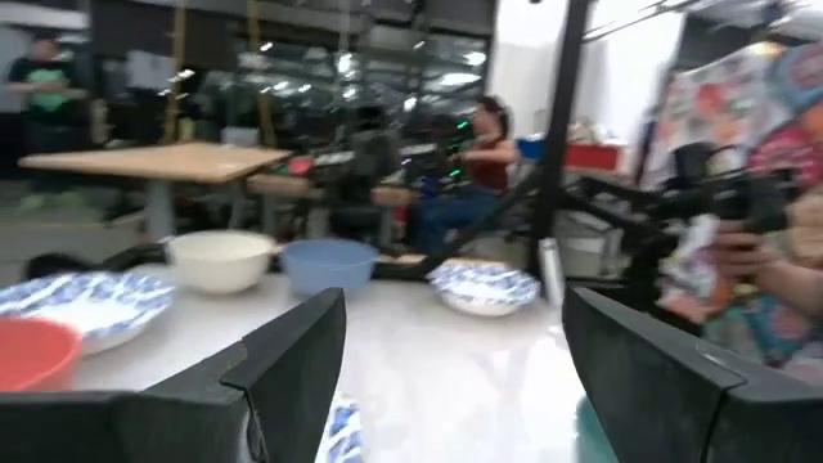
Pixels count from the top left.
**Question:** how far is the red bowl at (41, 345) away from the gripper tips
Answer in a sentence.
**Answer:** The gap between the jaw tips and the red bowl is about 43.0 centimeters.

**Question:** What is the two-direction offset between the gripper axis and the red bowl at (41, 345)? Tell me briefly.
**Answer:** Move 33.9 centimeters left and 16.0 centimeters down.

